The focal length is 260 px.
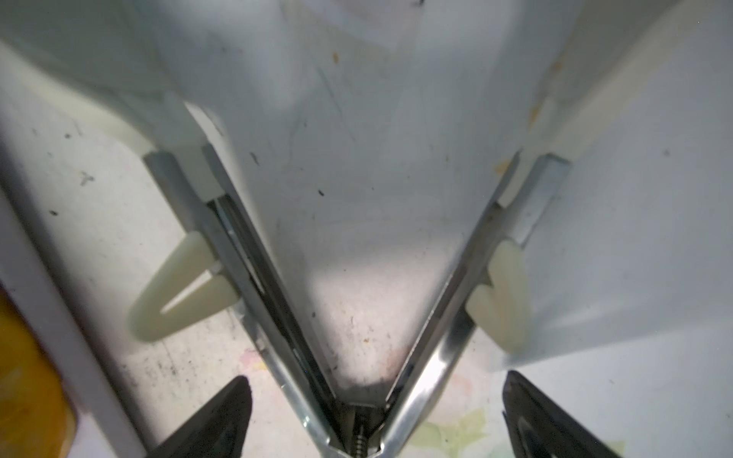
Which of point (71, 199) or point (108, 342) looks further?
point (108, 342)

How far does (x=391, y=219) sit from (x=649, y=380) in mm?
118

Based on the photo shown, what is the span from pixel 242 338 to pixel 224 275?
4.7cm

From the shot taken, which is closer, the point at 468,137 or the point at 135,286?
the point at 468,137

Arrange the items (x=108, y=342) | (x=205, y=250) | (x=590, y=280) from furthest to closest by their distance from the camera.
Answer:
1. (x=108, y=342)
2. (x=590, y=280)
3. (x=205, y=250)

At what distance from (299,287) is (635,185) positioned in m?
0.111

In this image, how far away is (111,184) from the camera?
8.6 cm

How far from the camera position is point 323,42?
69 mm

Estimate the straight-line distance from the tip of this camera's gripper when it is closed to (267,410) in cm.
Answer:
5.7

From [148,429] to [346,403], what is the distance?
0.103 m

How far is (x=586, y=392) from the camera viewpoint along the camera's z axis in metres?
0.104

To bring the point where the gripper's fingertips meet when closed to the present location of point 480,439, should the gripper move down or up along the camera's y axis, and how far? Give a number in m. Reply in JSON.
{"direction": "down", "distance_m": 0.034}

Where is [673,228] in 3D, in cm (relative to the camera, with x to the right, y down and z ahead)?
(9.4, -0.4, 8.0)

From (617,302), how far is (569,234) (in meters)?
0.032

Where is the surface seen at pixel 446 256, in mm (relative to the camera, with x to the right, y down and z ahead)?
(25, 5, 88)

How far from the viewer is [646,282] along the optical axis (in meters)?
0.087

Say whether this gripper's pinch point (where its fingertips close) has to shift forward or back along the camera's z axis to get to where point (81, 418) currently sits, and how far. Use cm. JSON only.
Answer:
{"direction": "forward", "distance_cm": 2.8}

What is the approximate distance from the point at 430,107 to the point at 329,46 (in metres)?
0.031

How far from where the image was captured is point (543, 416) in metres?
0.072

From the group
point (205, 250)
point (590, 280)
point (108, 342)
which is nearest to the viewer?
point (205, 250)

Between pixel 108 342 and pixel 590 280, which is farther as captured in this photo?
pixel 108 342

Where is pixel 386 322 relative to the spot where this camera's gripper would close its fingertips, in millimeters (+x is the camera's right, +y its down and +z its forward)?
(6, -21, 4)

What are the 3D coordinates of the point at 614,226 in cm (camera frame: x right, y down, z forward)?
(7.6, -0.4, 8.1)

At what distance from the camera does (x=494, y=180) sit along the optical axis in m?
0.079

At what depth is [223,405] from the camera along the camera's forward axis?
0.077m

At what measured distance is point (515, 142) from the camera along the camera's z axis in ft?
0.245

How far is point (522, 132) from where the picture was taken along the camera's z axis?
2.90 inches
